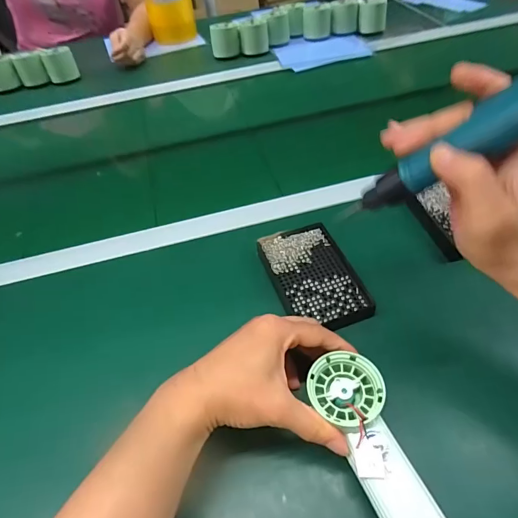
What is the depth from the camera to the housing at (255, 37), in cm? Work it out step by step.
Edge pixels: (253, 18), (253, 56)
True size across the view ≈ 8.9 cm
Size in the image = 56 - 18 = 38 px
Focal length ≈ 380 px
Distance from the camera = focal length × true size / size in the image = 380 × 8.9 / 38 = 89.0 cm
